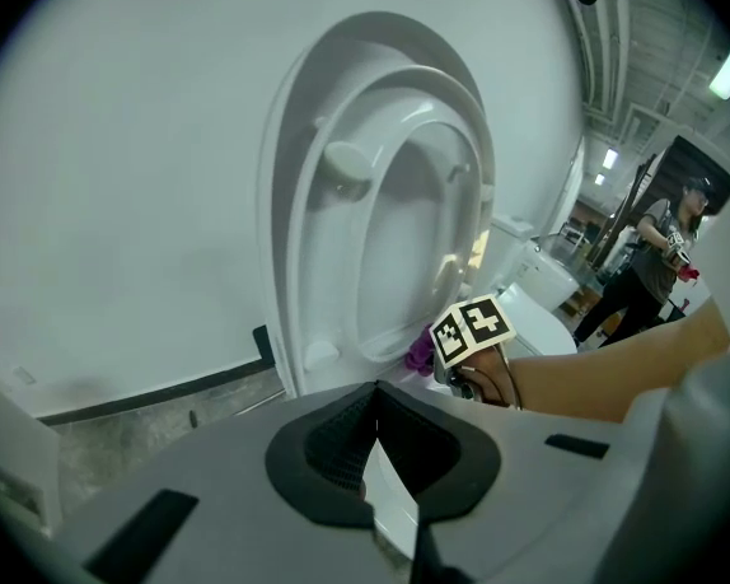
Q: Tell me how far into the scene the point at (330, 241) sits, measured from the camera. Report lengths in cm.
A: about 15.8 cm
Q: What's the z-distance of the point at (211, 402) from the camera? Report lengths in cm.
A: about 62.2 cm
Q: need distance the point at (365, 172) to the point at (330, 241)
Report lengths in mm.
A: about 62 mm
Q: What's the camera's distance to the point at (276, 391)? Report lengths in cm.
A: about 73.8 cm
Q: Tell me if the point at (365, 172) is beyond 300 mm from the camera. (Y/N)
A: N
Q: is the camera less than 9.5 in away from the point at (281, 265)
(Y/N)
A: Y
